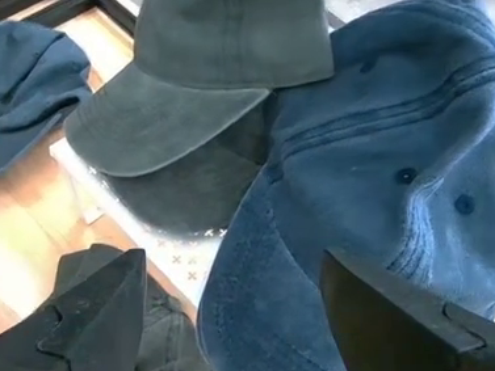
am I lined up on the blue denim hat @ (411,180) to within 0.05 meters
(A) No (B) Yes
A

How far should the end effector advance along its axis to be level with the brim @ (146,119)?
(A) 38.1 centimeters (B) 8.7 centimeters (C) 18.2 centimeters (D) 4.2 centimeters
C

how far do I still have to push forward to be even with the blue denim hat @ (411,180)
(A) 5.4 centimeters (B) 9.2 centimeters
B

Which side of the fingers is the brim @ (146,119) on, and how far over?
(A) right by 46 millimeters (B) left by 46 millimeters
B

